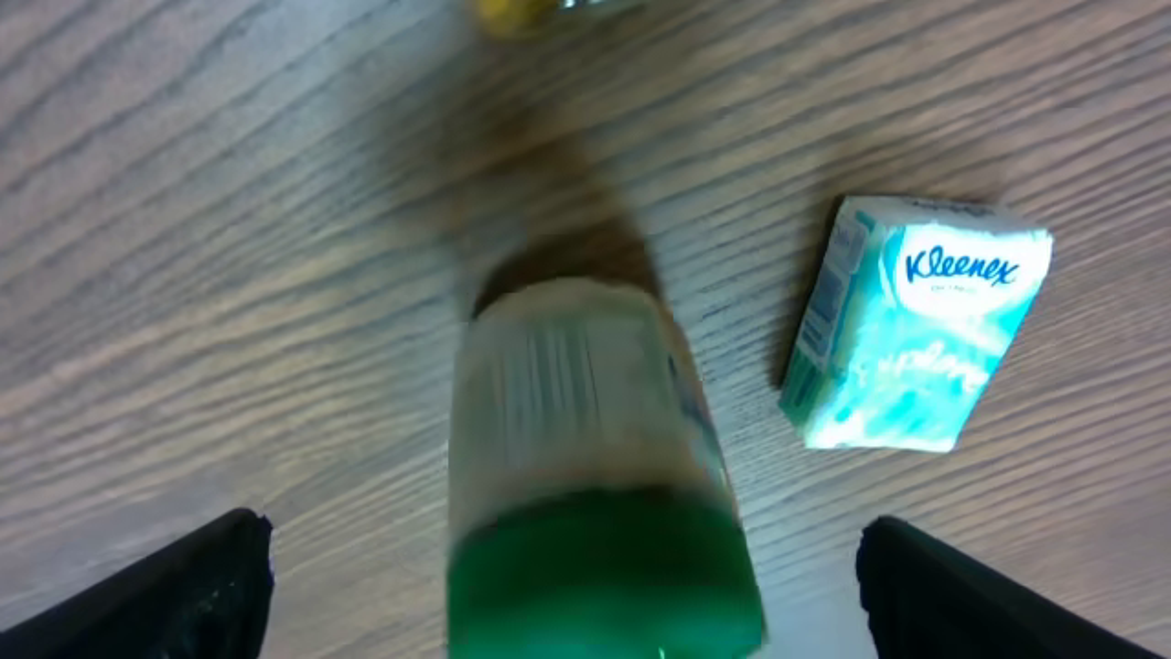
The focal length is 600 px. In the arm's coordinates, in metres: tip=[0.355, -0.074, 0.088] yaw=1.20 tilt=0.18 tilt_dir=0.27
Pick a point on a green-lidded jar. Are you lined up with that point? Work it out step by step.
Green-lidded jar: at (599, 568)
Going straight down, the gripper lands at: (558, 371)
Error right in the image ≈ 0.004 m
Error up in the image ≈ -0.009 m
Image right, in the arm's axes = (cos(yaw), sin(yaw)) = (cos(1.20), sin(1.20)) = (0.362, 0.932)
Image up, in the arm's axes = (-sin(yaw), cos(yaw)) = (-0.932, 0.362)
Move = error right · image right + error up · image up = 0.004 · (0.362, 0.932) + (-0.009) · (-0.932, 0.362) = (0.010, 0.000) m
New position = tip + move = (0.355, -0.074) + (0.010, 0.000) = (0.365, -0.074) m
Distance to move = √(0.010² + 0.000²) = 0.010 m
Lined up (within 0.02 m)? 0.010 < 0.02, so yes
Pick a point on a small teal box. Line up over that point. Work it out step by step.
Small teal box: at (937, 264)
Going straight down, the gripper lands at: (558, 371)
Error right in the image ≈ 0.098 m
Error up in the image ≈ 0.012 m
Image right, in the arm's axes = (cos(yaw), sin(yaw)) = (cos(1.20), sin(1.20)) = (0.362, 0.932)
Image up, in the arm's axes = (-sin(yaw), cos(yaw)) = (-0.932, 0.362)
Move = error right · image right + error up · image up = 0.098 · (0.362, 0.932) + 0.012 · (-0.932, 0.362) = (0.024, 0.096) m
New position = tip + move = (0.355, -0.074) + (0.024, 0.096) = (0.379, 0.022) m
Distance to move = √(0.024² + 0.096²) = 0.099 m
Lined up before moving (within 0.02 m)? 0.099 ≥ 0.02, so no
